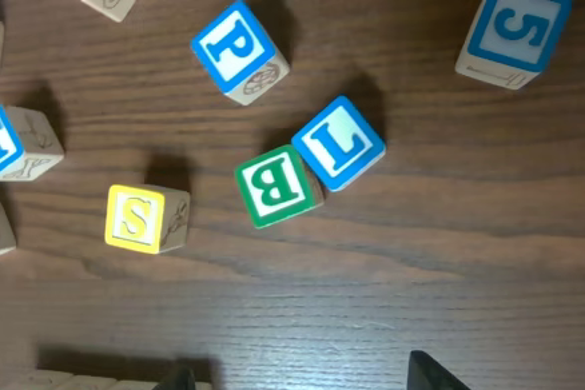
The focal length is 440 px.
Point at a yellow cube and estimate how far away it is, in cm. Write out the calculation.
Pixel: (147, 207)
Endpoints: (106, 215), (186, 223)
Size in pixels = sqrt((186 - 106)**2 + (223 - 215)**2) = 80 px
True size ~ 3.9 cm
Distance from the camera = focal length * true size / size in pixels = 440 * 3.9 / 80 = 21.4 cm
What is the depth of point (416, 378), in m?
0.091
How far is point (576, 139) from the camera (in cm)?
19.1
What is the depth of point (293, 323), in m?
0.230
